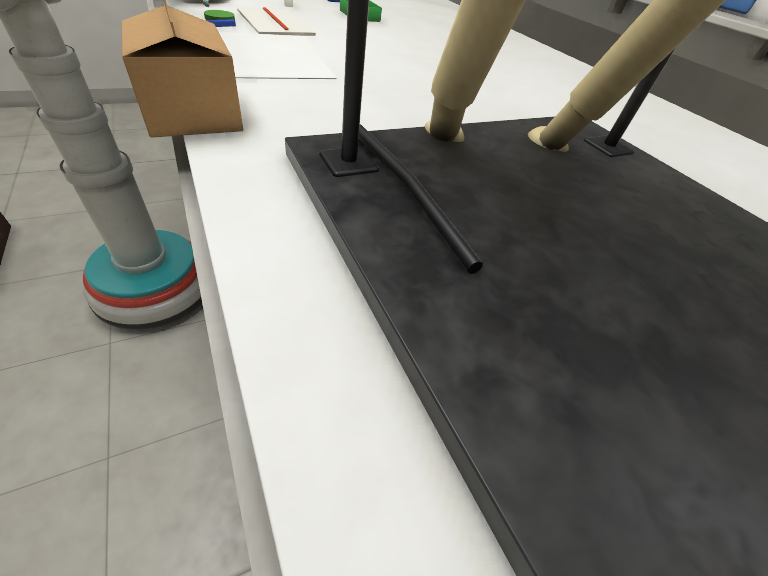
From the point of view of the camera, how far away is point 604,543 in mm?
206

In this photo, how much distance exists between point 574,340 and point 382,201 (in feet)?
0.779

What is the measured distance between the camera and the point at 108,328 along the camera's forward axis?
1.272 meters

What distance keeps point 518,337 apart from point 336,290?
0.543 ft

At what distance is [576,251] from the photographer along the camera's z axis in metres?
0.392

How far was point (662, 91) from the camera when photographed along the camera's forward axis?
6.360 ft

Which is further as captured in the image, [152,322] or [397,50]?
[152,322]

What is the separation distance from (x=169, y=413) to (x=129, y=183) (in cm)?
68.8

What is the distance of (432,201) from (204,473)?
1.017 metres

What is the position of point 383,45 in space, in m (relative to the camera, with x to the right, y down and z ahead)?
(-0.001, -0.618, 0.933)

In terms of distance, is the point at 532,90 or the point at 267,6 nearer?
the point at 532,90

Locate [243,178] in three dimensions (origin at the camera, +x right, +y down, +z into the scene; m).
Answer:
(-0.173, -0.135, 0.450)

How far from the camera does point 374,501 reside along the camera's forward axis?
0.748 feet

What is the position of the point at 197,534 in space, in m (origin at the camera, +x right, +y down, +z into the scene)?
(-0.465, 0.614, 0.913)

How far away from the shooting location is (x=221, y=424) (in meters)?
1.100

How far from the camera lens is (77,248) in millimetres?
1503

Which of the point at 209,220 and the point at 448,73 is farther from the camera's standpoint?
the point at 448,73

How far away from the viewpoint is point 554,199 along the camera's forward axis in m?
0.461

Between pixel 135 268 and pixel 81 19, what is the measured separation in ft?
6.236

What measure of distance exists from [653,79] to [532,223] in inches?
12.72

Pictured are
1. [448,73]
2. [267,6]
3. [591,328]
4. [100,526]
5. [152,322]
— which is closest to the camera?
[591,328]

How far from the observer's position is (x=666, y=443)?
253 mm

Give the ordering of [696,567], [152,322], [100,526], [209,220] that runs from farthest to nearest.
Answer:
[152,322] → [100,526] → [209,220] → [696,567]
